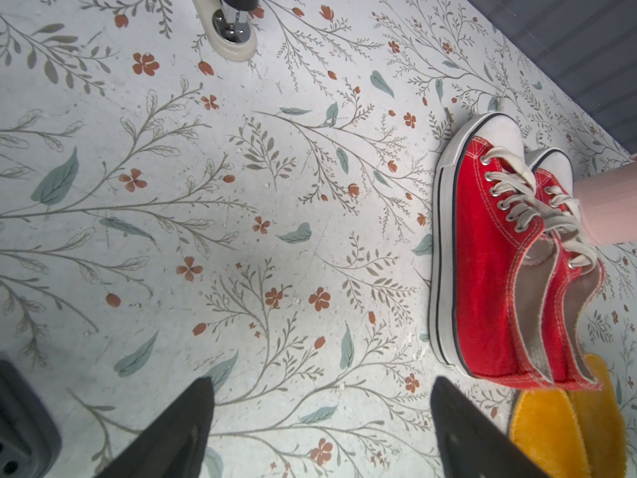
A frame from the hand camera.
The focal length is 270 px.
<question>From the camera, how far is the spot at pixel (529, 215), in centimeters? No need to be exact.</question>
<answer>21 cm</answer>
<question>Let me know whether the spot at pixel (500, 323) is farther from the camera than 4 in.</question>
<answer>yes</answer>
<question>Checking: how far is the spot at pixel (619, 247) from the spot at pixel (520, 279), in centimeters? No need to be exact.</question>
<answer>37 cm</answer>
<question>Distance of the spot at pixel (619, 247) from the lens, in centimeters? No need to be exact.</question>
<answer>42 cm</answer>
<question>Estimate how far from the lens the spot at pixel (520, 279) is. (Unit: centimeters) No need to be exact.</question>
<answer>21 cm</answer>
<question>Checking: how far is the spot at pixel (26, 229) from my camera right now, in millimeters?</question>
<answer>144 mm</answer>
